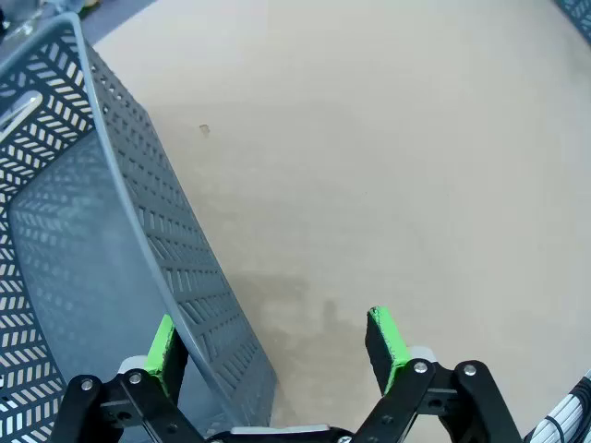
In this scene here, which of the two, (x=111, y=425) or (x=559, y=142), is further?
(x=559, y=142)

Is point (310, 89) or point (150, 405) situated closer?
point (150, 405)

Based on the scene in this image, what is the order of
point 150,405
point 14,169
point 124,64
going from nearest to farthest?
point 150,405 < point 14,169 < point 124,64

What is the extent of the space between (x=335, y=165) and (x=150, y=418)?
0.220m

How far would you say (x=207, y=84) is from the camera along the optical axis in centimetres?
27.4

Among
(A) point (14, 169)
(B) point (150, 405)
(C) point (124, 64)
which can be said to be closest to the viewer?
(B) point (150, 405)

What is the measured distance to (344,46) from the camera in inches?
10.67

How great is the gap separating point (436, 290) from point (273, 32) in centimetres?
26.6

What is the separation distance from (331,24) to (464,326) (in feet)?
0.952

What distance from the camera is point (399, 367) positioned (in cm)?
10.0

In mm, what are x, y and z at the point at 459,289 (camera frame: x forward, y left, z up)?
(241, -131, -53)

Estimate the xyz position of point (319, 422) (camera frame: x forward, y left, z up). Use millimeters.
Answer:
(234, -20, -159)

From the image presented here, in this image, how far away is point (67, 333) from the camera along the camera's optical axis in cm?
24.9

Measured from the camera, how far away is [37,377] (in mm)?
213

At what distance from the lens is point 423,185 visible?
25.2 cm

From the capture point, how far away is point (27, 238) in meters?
0.263

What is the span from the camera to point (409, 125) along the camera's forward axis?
0.259 metres

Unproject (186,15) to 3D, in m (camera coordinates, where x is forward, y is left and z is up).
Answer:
(0.287, 0.112, 0.215)

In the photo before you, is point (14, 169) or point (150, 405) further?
point (14, 169)

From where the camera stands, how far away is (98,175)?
26.5cm

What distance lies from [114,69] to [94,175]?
0.382ft

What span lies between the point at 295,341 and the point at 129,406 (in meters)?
0.172

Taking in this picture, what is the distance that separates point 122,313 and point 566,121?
1.516 ft
